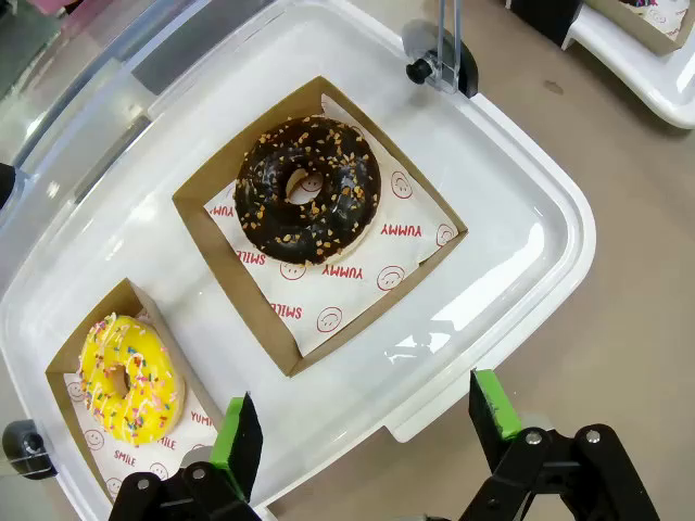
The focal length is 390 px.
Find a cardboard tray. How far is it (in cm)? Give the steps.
Position in the image: (218, 173)
Edge pixels: (237, 134), (384, 311)
Size in the image = √((384 − 237)² + (311 − 134)²) = 230 px
Physical size ≈ 14.6 cm
Depth = focal length × physical size / size in the image = 390 × 14.6 / 230 = 24.8 cm
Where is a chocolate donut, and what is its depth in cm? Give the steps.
Position in the image: (310, 232)
Edge pixels: (284, 261), (331, 119)
Size in the image = √((331 − 284)² + (261 − 119)²) = 150 px
Physical size ≈ 9.0 cm
Depth = focal length × physical size / size in the image = 390 × 9.0 / 150 = 23.4 cm
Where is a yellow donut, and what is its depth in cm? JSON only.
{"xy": [134, 390], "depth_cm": 22.4}
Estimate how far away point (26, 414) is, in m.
0.255
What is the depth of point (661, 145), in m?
0.223
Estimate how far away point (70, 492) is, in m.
0.241
